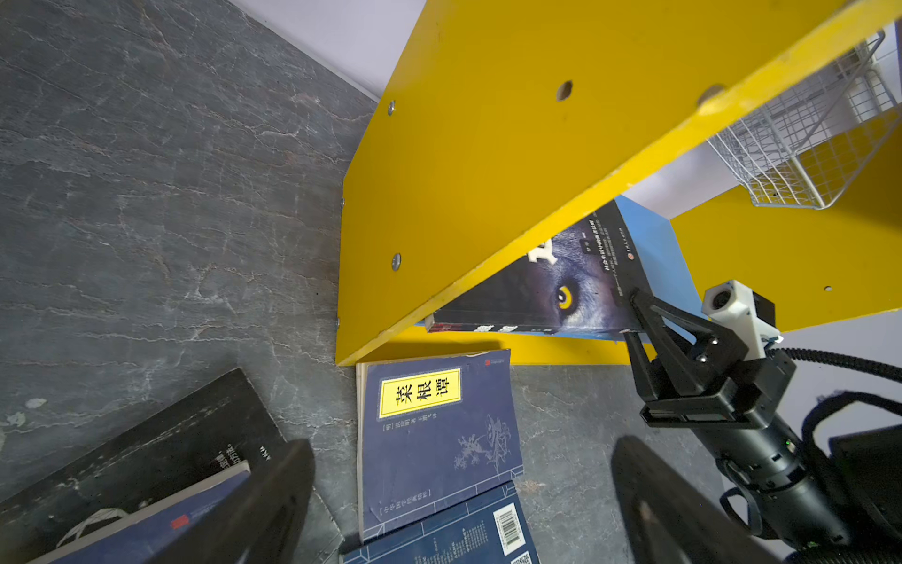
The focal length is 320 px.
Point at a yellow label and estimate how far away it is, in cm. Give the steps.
Position in the image: (418, 392)
Edges: (416, 375), (422, 409)
Size in pixels = √((422 − 416)² + (409 − 375)²) = 35 px
Actual size ≈ 3.1 cm
Distance = focal length × actual size / size in pixels = 320 × 3.1 / 35 = 28.3 cm
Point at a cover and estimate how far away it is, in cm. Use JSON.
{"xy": [565, 288], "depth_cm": 25.0}
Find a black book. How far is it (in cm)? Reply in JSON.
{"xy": [214, 429], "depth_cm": 21.7}
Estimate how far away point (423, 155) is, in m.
0.192
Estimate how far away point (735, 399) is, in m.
0.217
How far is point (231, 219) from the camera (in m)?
0.287
